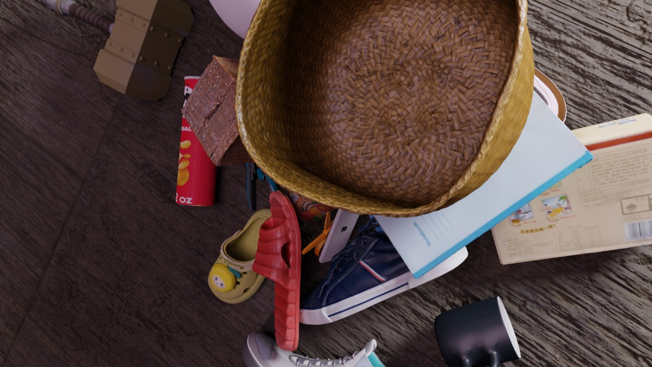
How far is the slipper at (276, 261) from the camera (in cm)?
72.0
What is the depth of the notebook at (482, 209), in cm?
59.0
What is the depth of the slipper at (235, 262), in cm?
79.4
